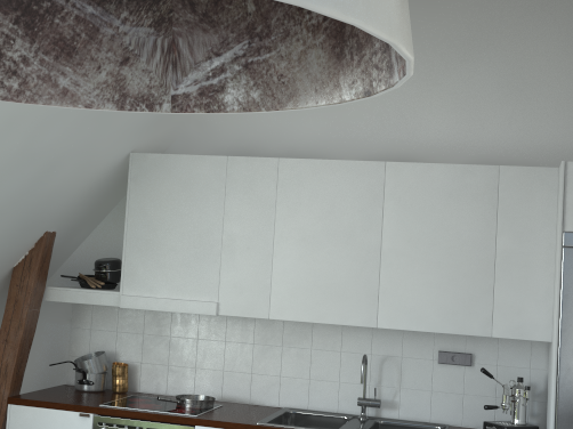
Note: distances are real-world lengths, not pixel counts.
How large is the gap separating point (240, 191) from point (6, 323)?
158cm

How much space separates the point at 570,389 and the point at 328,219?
1.53 m

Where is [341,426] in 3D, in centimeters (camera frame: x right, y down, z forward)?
(32, 122, 594)

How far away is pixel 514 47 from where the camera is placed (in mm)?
5913

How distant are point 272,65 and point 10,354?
4937 millimetres

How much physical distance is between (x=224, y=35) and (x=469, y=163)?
15.7 ft

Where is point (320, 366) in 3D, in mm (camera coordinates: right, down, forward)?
(196, 899, 6039)

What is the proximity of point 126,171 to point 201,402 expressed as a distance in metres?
1.45

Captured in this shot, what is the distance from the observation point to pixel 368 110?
6.07 meters

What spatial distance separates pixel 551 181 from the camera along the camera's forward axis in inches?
211

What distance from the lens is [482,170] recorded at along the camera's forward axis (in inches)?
215

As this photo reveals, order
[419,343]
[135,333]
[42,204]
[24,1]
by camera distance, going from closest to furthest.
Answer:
[24,1], [42,204], [419,343], [135,333]

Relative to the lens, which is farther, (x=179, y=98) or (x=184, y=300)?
(x=184, y=300)

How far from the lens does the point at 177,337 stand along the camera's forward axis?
6.25 m

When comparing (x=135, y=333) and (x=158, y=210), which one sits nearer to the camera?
(x=158, y=210)

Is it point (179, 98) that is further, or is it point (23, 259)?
point (23, 259)

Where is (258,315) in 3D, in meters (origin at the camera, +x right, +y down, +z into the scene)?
(-0.16, 0.56, 5.67)

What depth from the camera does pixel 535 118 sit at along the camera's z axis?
586 centimetres

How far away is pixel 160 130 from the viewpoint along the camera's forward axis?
237 inches

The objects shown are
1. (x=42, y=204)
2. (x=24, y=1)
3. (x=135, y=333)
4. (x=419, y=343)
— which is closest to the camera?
(x=24, y=1)

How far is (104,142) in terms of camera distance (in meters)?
5.51

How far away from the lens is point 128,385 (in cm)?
630

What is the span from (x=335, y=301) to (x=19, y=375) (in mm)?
1914
